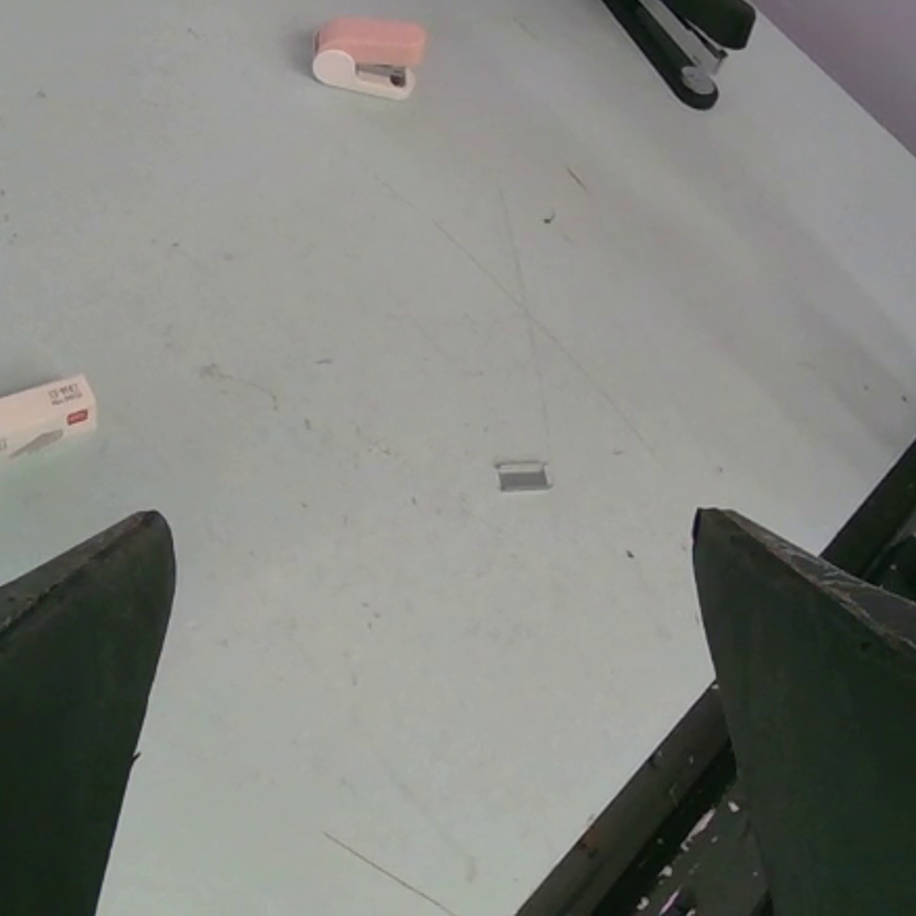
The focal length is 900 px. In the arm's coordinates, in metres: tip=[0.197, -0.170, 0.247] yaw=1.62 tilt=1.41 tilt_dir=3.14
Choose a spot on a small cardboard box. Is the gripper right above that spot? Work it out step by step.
Small cardboard box: at (28, 420)
Spot straight below the gripper: (242, 761)
Offset right in the picture: about -0.102 m
Offset up in the picture: about 0.120 m
Picture right, in the arm's axes = (cos(yaw), sin(yaw)) = (cos(1.62), sin(1.62)) = (-0.049, 0.999)
Picture up, in the arm's axes = (-sin(yaw), cos(yaw)) = (-0.999, -0.049)
Move = offset right * picture right + offset up * picture up = -0.102 * (-0.049, 0.999) + 0.120 * (-0.999, -0.049) = (-0.115, -0.108) m
Goal = tip + move = (0.197, -0.170) + (-0.115, -0.108) = (0.082, -0.278) m
Distance to move = sqrt((-0.115)^2 + (-0.108)^2) = 0.158 m
Lined up (within 0.02 m)? 0.158 >= 0.02, so no
